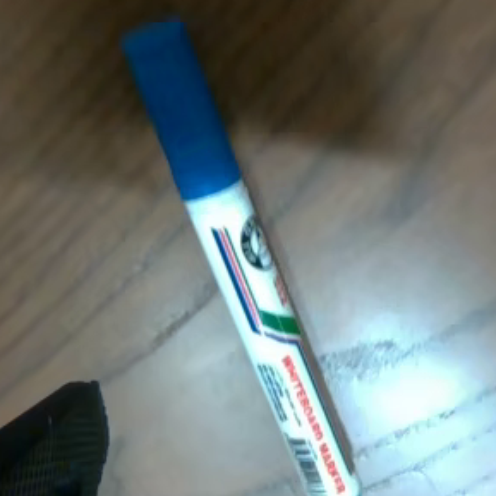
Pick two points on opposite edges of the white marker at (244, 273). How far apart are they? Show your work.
Physical size ≈ 1.4 cm
Edge pixels: (218, 284), (274, 262)
Size in the image = sqrt((274 - 218)^2 + (284 - 262)^2) = 60 px
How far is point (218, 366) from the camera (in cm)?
15.3
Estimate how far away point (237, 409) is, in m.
0.157
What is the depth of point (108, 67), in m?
0.129
